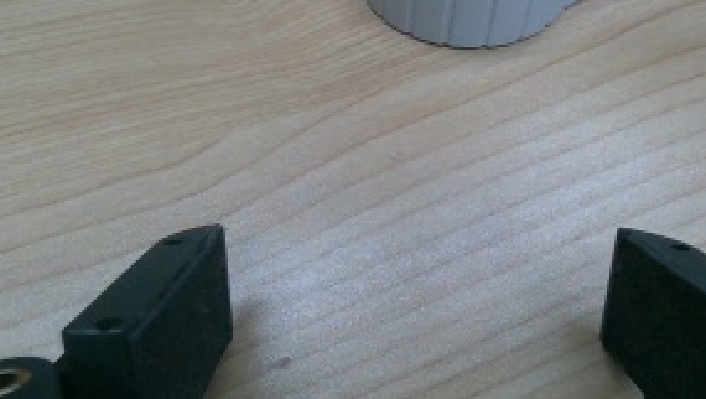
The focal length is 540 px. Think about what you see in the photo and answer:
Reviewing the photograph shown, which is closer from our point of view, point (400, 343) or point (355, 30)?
point (400, 343)

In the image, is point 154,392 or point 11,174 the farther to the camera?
point 11,174

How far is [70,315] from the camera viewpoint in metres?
0.110

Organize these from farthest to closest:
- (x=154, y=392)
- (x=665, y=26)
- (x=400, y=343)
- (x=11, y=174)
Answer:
(x=665, y=26), (x=11, y=174), (x=400, y=343), (x=154, y=392)

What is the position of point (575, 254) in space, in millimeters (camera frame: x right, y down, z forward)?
(49, 12, 116)

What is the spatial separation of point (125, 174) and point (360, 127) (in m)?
0.057

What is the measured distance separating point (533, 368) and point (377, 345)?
0.102 ft

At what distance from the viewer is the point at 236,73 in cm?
14.4

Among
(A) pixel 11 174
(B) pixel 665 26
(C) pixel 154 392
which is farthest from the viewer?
(B) pixel 665 26

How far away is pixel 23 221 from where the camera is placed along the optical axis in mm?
122

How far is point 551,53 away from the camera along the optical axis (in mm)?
146

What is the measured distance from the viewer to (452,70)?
14.4cm

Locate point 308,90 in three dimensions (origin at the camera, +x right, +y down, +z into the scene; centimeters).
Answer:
(-1.1, -2.8, 14.1)

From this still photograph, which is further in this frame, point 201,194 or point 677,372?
point 201,194

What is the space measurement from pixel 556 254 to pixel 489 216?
0.017m

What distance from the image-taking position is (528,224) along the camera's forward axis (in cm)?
12.0

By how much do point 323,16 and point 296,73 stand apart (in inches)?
0.91

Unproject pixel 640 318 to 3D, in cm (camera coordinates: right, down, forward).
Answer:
(4.3, 1.8, 7.8)

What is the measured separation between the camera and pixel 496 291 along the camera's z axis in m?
0.112

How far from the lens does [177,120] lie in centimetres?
13.6

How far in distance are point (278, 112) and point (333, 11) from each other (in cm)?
4.0

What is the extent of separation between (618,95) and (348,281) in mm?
86

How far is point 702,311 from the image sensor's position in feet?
0.213
